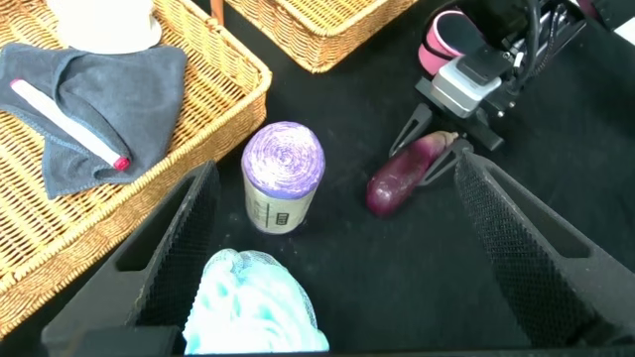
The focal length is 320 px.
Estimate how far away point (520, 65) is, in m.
0.275
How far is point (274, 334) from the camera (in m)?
0.209
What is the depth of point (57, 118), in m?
0.302
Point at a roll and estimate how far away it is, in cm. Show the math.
Pixel: (283, 154)
Edge pixels: (244, 181), (322, 173)
Span in the image = √((322 - 244)² + (181 - 173)²) = 78 px
True span ≈ 5.9 cm
Distance = focal length × true span / span in the image = 320 × 5.9 / 78 = 24.2 cm
